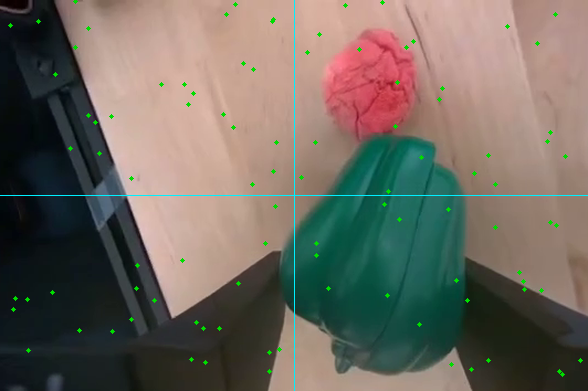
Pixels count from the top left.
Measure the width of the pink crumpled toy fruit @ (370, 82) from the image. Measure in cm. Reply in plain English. Around 2.8cm across.
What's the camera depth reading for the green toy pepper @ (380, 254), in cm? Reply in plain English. Looks like 7.7cm.
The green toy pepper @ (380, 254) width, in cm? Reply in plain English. About 4.2cm, judging by the image.
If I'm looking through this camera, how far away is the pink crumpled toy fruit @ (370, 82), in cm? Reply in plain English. It's 9.7cm away.
